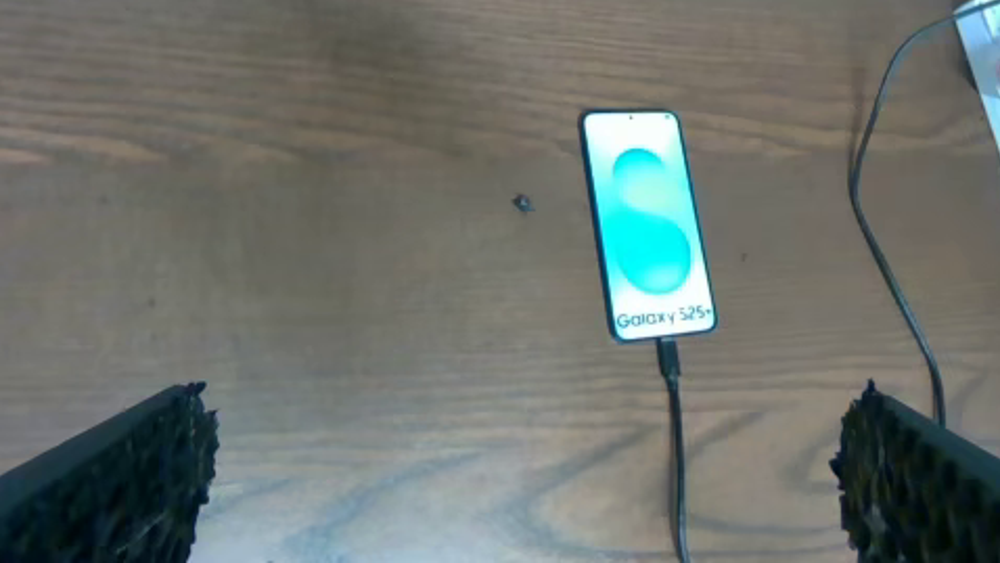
The depth at the phone @ (645, 214) is forty-seven centimetres.
The longest visible dimension of the phone @ (645, 214) is sixteen centimetres.
